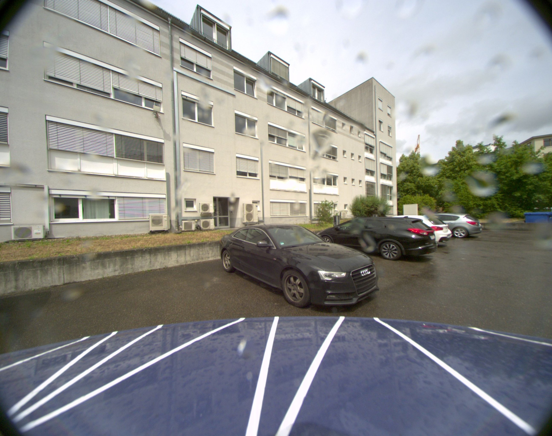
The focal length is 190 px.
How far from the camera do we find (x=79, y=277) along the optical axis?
4779 mm

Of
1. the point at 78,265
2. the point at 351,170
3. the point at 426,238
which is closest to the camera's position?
the point at 78,265

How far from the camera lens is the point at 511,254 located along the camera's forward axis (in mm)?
7511

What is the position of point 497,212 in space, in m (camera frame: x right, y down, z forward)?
(22.50, -0.80, 19.75)

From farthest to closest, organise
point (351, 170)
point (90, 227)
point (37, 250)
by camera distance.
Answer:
point (351, 170) → point (90, 227) → point (37, 250)

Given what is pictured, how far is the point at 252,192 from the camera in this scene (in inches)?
562

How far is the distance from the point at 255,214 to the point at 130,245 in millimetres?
7625

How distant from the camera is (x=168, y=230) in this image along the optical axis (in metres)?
10.5

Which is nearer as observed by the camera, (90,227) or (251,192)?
(90,227)

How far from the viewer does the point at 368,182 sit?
27.5 m

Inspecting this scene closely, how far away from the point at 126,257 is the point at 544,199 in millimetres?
31121

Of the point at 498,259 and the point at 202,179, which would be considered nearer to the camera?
the point at 498,259

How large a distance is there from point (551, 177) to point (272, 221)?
24823 millimetres

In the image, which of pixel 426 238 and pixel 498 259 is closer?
pixel 426 238

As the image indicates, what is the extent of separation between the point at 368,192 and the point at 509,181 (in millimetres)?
12334

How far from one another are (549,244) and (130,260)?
1772cm

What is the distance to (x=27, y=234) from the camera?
24.6 feet

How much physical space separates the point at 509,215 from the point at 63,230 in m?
33.8

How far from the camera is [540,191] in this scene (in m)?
17.8

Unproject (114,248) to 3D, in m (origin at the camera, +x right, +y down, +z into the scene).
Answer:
(-5.56, 0.98, 6.62)

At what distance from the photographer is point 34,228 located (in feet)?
25.7

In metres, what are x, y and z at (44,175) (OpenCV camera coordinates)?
(-9.56, -1.81, 7.96)

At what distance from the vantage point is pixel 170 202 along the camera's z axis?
1088cm
